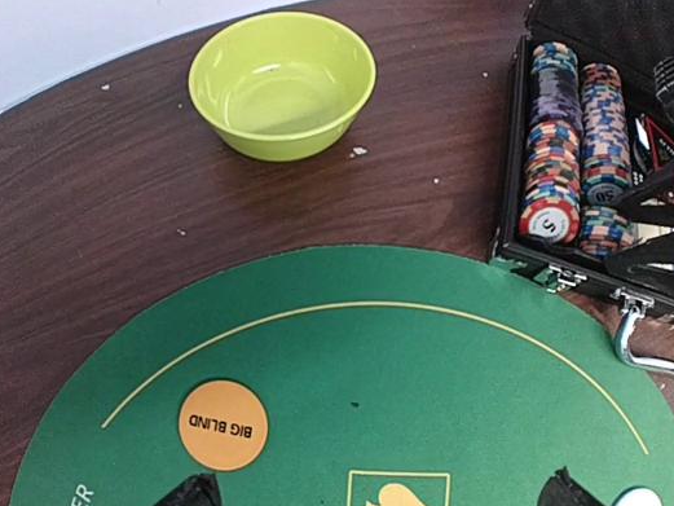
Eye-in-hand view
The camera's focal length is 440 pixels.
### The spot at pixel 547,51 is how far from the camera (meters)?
I'd estimate 0.289 m.

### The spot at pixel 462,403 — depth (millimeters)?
The spot at pixel 462,403 sits about 227 mm away.

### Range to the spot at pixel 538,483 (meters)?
Approximately 0.209 m.

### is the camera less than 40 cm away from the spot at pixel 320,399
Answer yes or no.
yes

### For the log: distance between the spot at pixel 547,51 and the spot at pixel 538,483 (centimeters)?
Around 31.0 cm.

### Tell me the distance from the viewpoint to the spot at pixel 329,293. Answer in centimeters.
Somewhere near 24.8 cm.

